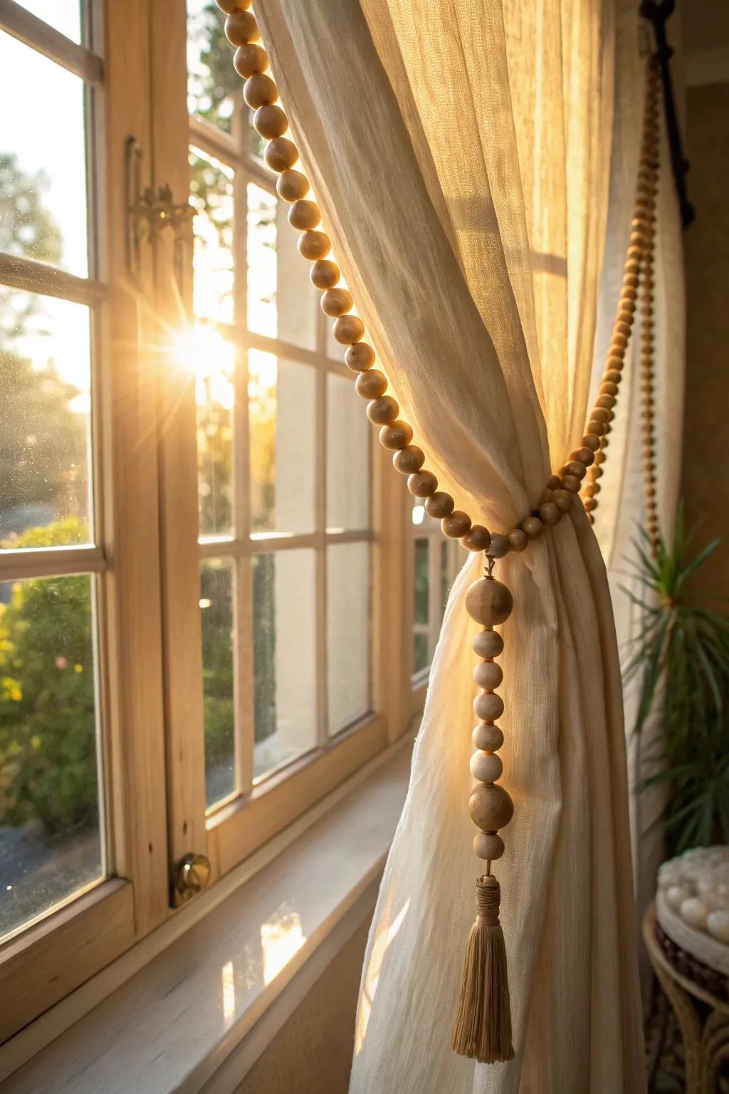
How much distance lies between the glass pane located at column 218, row 676 and the tassel located at column 485, row 986, point to point in cm? 47.4 centimeters
Please report the distance between the lens and the glass pane located at column 218, row 676. In cm, please. 104.1 centimeters
Estimate the camera's range to the tassel. In cm, please. 65.3 centimeters
depth of the surface at column 25, row 642
In cm, please. 78.0 centimeters
Seen from the camera, which is farther off, the surface at column 207, row 293 or the surface at column 436, row 780? The surface at column 207, row 293
what depth is the surface at column 579, row 741 at
In cm, please. 73.1 centimeters
From the surface at column 579, row 741, how far is the surface at column 436, row 780 in cm? 10.6 centimeters
